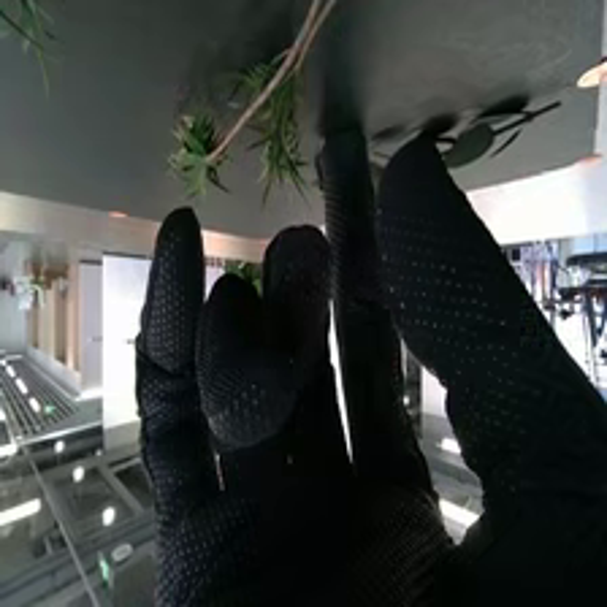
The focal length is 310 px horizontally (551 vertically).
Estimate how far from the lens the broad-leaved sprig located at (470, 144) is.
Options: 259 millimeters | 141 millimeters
141 millimeters
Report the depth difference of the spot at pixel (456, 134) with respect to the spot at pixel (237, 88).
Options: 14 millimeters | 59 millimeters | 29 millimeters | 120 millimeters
29 millimeters
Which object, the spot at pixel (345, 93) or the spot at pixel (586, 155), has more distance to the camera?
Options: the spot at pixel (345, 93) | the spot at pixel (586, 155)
the spot at pixel (586, 155)
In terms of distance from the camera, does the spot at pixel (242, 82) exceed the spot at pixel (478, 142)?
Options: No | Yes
No
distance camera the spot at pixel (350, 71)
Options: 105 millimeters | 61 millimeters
105 millimeters
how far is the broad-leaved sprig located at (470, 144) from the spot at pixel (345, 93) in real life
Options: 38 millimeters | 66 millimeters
66 millimeters
